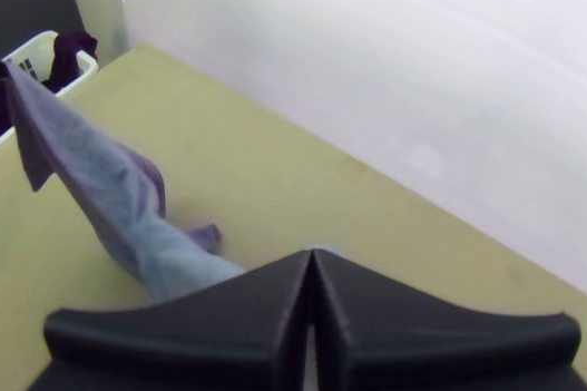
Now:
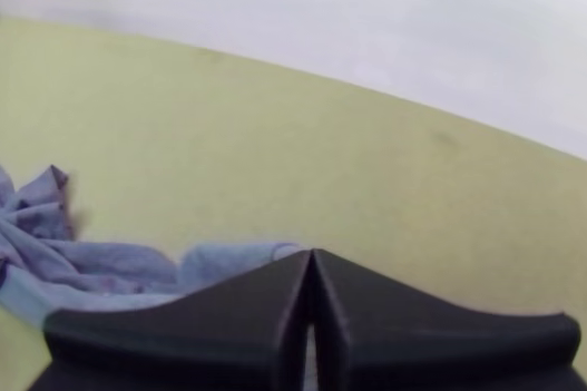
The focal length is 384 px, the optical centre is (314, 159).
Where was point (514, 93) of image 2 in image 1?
[571, 243]
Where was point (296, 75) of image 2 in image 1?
[420, 202]
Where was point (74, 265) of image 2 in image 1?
hidden
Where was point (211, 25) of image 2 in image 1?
[345, 124]
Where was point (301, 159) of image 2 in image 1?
[415, 273]
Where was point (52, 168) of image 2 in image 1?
[210, 226]
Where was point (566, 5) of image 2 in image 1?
out of view
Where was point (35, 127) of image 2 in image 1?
[185, 176]
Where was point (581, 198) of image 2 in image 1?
out of view
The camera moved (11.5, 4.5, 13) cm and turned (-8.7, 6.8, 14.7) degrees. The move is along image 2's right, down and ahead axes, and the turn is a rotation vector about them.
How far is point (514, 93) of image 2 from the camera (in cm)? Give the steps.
Match in image 1: (571, 243)
Lens distortion: too large to triangulate
Depth by eye ≈ 50.0 cm
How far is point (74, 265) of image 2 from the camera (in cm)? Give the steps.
Match in image 1: hidden, so can't triangulate
Depth by eye ≈ 32.2 cm
